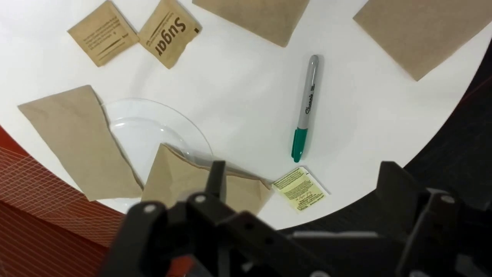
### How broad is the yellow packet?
0.052 m.

